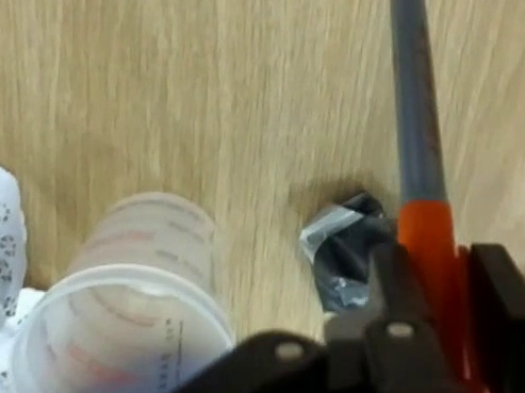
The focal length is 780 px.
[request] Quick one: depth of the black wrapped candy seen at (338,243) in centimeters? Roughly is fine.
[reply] 40
